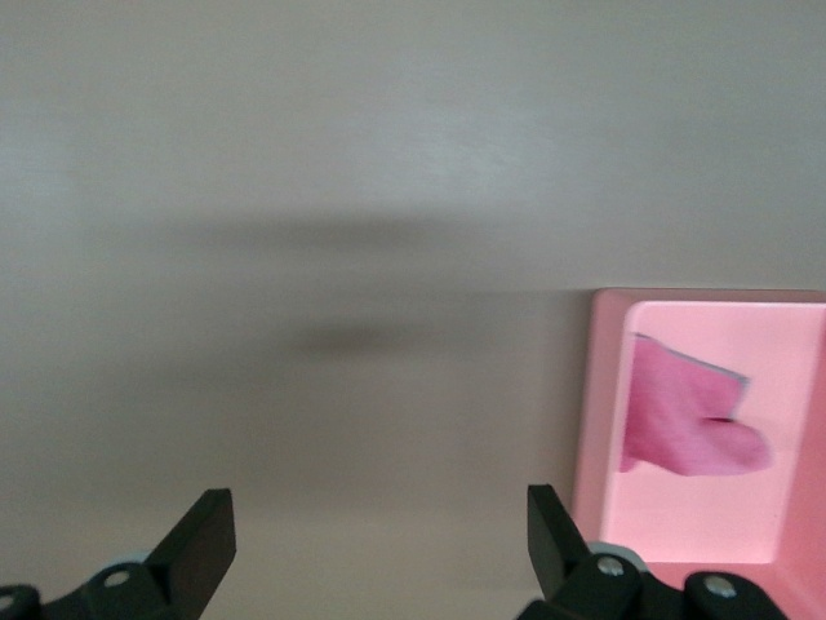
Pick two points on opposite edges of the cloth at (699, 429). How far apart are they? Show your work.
Real span ≈ 11.4 cm
Edge pixels: (694, 475), (707, 363)
Span in the image = √((707 − 694)² + (475 − 363)²) = 113 px
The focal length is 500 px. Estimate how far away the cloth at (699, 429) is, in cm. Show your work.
Distance = focal length × real span ÷ span in the image = 500 × 11.4 ÷ 113 = 50.4 cm
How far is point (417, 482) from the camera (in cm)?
51.7
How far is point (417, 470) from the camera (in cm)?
51.4
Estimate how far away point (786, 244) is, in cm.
45.8
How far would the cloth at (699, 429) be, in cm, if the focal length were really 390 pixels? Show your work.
Distance = focal length × real span ÷ span in the image = 390 × 11.4 ÷ 113 = 39.3 cm
